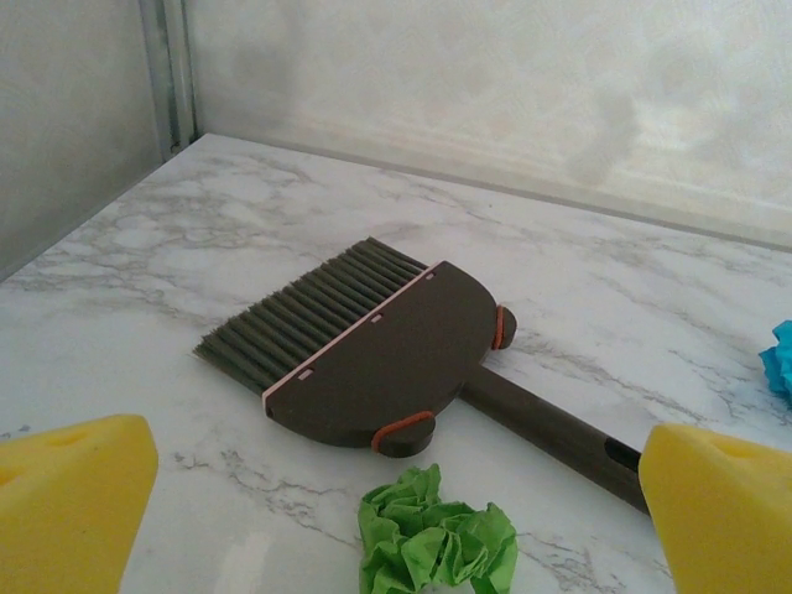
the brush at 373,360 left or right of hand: Left
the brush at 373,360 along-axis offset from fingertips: 12 centimetres
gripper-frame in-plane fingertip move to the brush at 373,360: Left 1 centimetre, then down 7 centimetres
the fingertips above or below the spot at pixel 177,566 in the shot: Above
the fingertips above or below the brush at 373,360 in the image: Below
